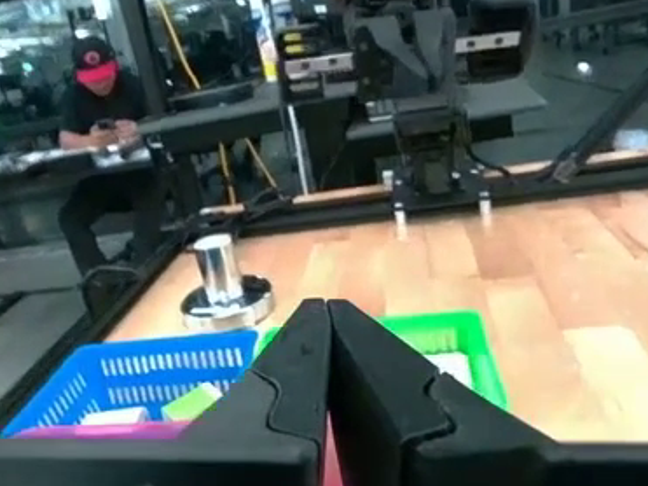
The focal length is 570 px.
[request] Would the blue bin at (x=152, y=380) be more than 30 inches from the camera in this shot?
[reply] No
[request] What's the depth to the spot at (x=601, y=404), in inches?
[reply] 14.8 inches
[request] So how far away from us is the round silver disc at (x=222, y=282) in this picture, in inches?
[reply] 22.3 inches
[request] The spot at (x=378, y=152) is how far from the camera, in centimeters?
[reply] 120.9 centimeters
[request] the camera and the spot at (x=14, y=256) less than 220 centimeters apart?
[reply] No
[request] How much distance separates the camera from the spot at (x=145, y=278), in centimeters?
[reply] 68.5 centimeters
